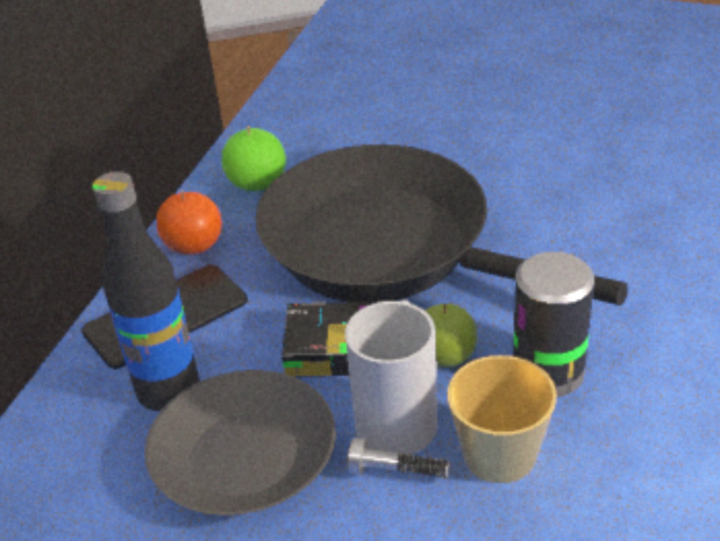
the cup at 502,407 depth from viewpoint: 924 millimetres
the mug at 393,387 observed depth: 868 millimetres
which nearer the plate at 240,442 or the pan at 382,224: the plate
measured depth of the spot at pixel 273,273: 1124 millimetres
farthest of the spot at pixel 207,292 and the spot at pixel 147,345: the spot at pixel 207,292
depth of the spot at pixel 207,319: 1066 millimetres
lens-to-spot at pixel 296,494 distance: 870 millimetres
